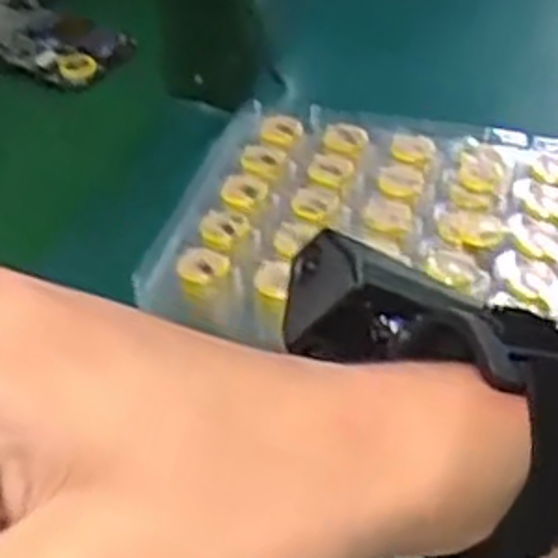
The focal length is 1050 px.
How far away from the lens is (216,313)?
15.97 inches

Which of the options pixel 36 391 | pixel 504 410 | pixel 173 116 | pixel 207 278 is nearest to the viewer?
pixel 36 391

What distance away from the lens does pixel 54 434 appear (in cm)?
19.3

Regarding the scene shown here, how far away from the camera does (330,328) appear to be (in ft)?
0.93

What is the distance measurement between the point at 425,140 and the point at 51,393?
1.014 ft

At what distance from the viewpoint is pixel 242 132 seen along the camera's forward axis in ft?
1.62

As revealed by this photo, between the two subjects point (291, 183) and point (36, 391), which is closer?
point (36, 391)

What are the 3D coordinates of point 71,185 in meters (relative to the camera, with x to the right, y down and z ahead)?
(-0.113, -0.051, 0.575)

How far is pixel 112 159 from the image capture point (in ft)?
1.85

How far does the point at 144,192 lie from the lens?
1.872ft

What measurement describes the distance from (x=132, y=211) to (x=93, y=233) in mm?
28

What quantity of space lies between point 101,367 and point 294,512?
46mm

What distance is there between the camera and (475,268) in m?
0.41

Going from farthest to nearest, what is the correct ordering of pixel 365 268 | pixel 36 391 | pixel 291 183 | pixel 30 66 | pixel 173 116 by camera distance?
pixel 30 66 > pixel 173 116 > pixel 291 183 > pixel 365 268 > pixel 36 391

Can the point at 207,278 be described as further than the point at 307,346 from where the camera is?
Yes

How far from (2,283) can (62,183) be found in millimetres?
387

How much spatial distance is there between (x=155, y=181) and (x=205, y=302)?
0.17 meters

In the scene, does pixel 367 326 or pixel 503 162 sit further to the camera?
pixel 503 162

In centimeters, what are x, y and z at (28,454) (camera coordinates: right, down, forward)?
(-4.6, 3.2, 19.5)

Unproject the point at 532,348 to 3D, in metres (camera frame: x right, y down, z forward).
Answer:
(0.059, 0.016, 0.243)

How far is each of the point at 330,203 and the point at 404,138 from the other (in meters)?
0.06

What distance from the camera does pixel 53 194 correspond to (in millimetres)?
578

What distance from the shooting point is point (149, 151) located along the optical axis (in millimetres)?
557
